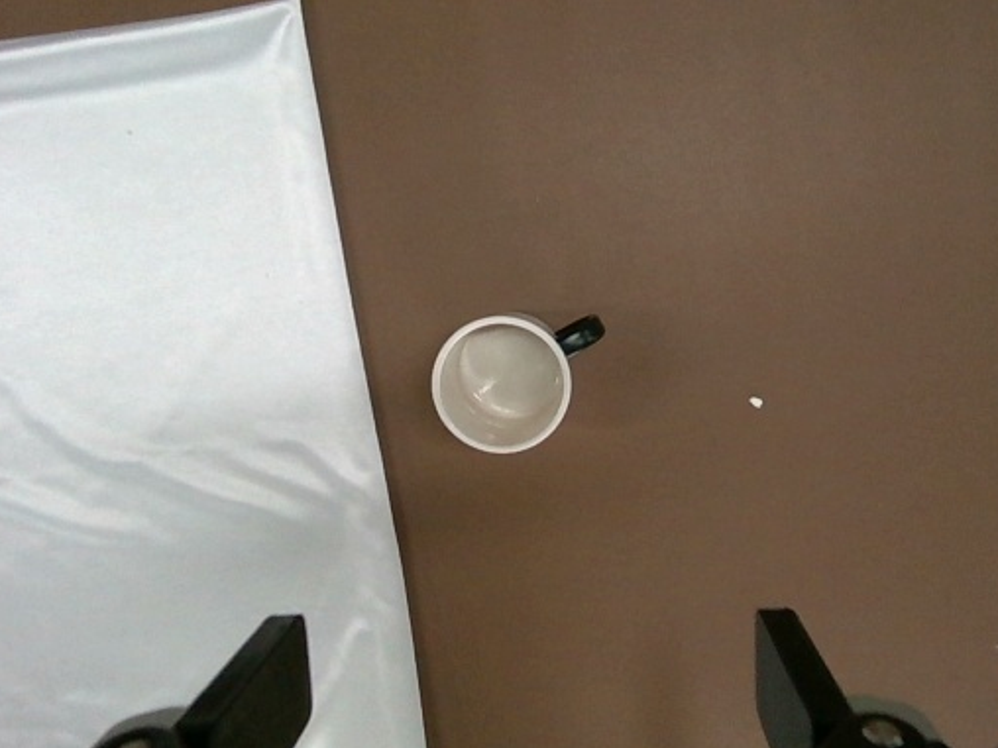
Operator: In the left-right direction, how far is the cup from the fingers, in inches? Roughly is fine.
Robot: left by 2 inches
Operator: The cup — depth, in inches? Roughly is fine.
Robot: 24 inches
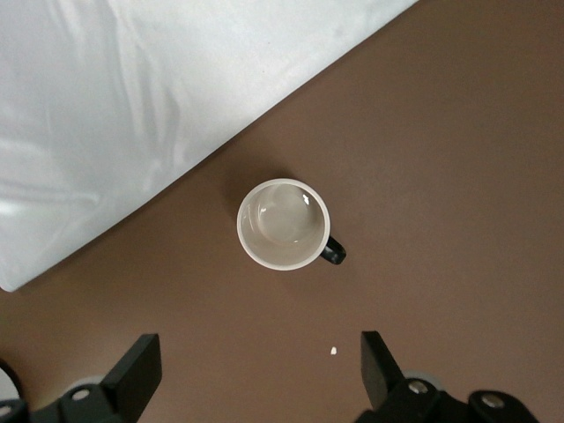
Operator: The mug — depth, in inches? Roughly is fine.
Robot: 17 inches
